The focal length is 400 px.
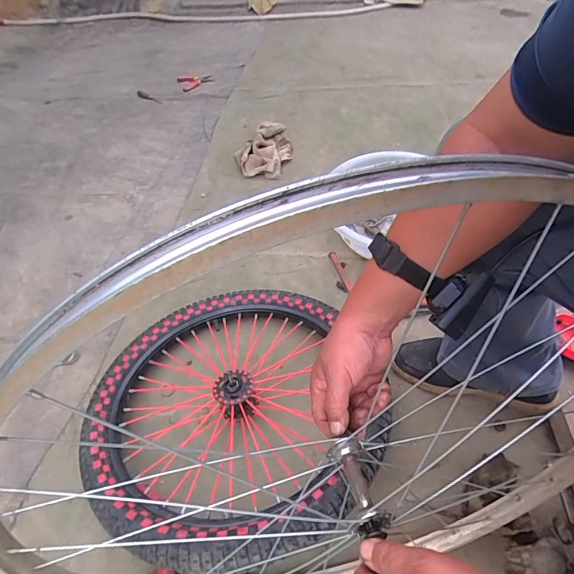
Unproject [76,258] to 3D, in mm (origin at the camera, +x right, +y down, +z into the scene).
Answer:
(-547, -75, 1046)

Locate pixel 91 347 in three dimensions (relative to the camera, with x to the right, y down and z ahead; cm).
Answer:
(-41.1, 12.7, 84.2)

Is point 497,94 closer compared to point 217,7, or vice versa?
point 497,94

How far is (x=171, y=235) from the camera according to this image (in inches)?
7.01

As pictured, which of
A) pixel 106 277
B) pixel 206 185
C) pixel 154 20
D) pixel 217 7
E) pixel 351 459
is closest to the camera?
pixel 106 277

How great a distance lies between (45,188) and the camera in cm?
124.2

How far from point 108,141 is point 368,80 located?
92.1 centimetres

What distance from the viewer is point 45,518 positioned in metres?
0.615

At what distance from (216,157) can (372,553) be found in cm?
115.3

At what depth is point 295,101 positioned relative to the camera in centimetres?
140.7

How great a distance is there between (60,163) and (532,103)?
4.586ft

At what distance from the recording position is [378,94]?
1.326 meters

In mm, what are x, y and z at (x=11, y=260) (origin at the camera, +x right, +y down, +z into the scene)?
(-719, -70, 1048)

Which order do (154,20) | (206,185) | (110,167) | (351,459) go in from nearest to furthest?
(351,459)
(206,185)
(110,167)
(154,20)

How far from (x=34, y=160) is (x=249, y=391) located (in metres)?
1.198

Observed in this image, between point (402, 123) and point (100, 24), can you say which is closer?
point (402, 123)

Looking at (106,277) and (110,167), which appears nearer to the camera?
(106,277)

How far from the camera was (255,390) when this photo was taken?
65.9 cm

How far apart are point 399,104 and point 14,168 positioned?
1282 mm

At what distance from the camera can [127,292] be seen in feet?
0.543

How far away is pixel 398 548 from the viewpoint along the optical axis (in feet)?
0.965

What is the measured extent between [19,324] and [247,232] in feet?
3.124

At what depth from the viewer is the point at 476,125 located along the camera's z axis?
0.316m
